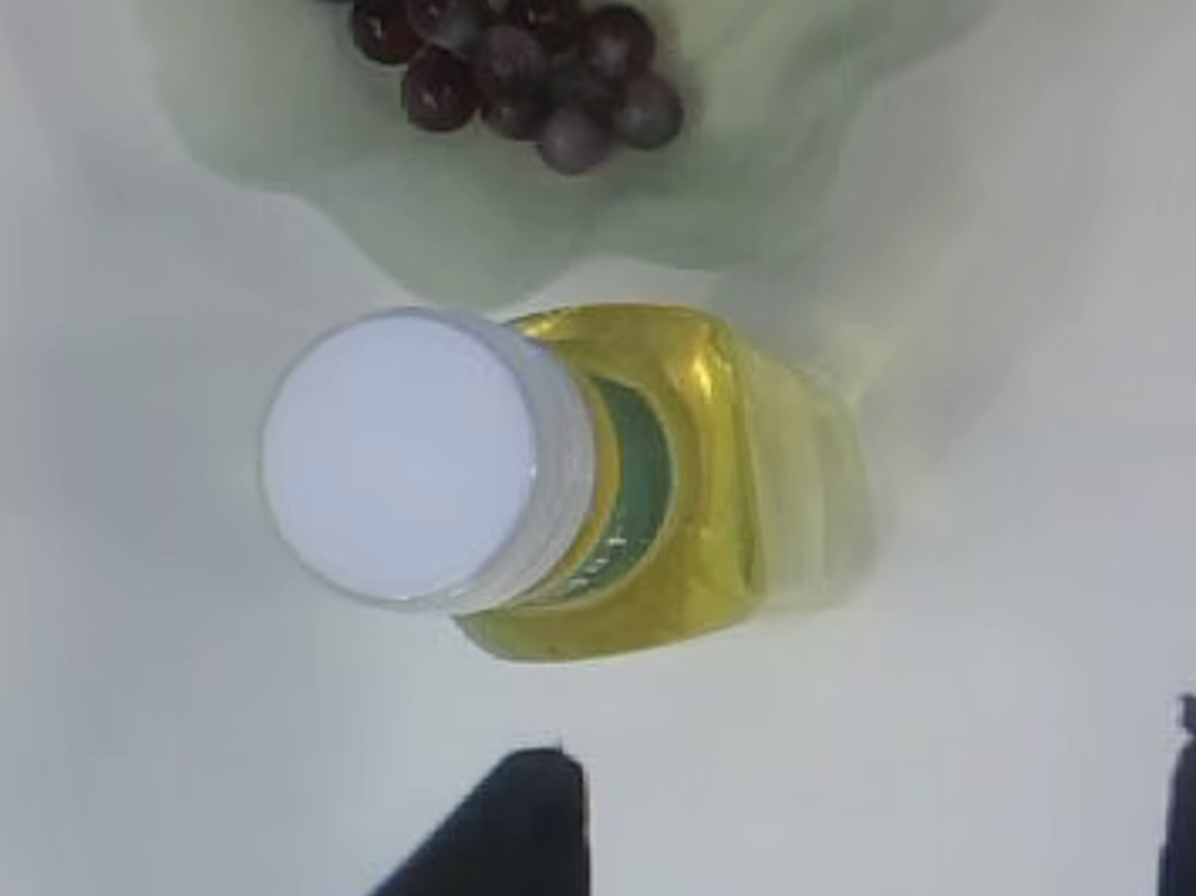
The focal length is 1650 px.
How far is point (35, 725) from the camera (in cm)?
44.6
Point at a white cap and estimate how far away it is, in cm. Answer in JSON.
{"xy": [429, 449], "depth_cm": 21.4}
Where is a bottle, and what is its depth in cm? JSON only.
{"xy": [587, 483], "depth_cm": 22.9}
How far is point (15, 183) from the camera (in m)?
0.458
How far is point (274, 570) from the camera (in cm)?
43.7
